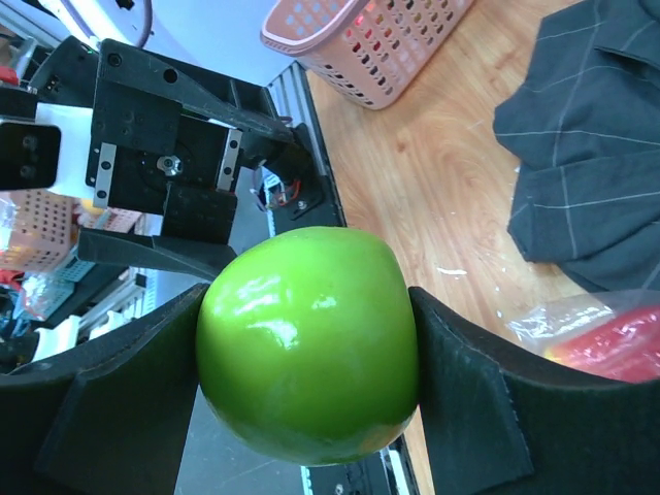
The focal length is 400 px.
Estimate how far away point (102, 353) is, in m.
0.084
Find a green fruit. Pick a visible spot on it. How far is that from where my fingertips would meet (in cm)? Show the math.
Where the fingertips would meet: at (309, 297), depth ≈ 14.9 cm
Green fruit: at (307, 339), depth ≈ 10.3 cm
Forward = object depth - fingertip depth = 10.3 - 14.9 = -4.6 cm
Right of the fingertips ≈ 0.2 cm
Down from the fingertips ≈ 0.5 cm
Distance = √(forward² + right² + down²) = √((-4.6)² + 0.2² + 0.5²) = 4.6 cm
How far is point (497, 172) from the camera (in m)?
0.458
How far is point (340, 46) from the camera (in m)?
0.512
